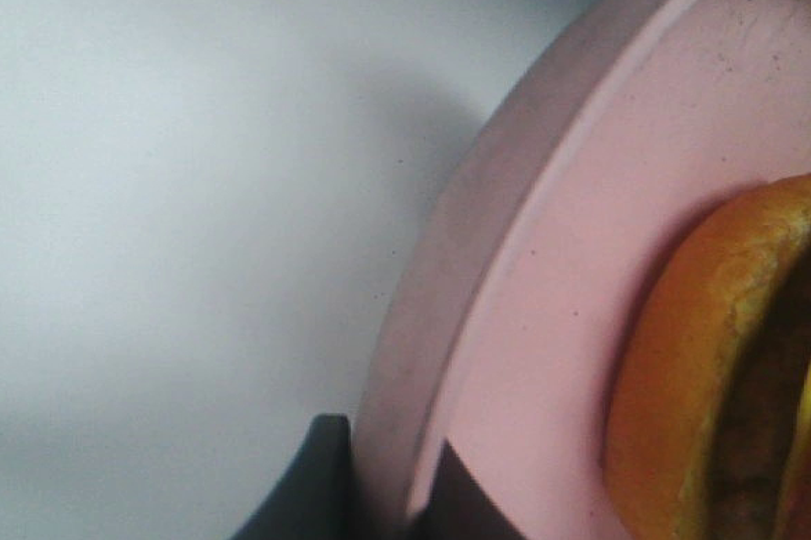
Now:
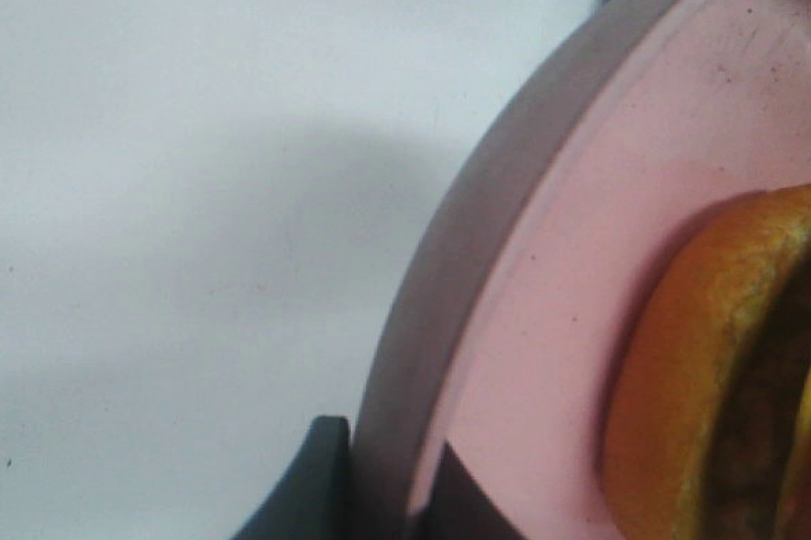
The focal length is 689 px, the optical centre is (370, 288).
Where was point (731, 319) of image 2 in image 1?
moved
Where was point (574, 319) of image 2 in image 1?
moved
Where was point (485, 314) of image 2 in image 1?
moved
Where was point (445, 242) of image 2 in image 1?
moved
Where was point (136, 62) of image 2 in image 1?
out of view
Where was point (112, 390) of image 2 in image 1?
out of view
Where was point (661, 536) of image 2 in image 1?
moved
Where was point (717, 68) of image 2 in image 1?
moved
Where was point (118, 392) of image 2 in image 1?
out of view
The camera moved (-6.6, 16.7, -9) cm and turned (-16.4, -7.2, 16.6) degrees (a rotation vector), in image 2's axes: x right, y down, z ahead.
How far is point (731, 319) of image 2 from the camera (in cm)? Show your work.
Match in image 1: it moved, so can't triangulate
Estimated depth ≈ 13.7 cm
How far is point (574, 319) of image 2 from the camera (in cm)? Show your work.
Match in image 1: it moved, so can't triangulate
Estimated depth ≈ 14.1 cm
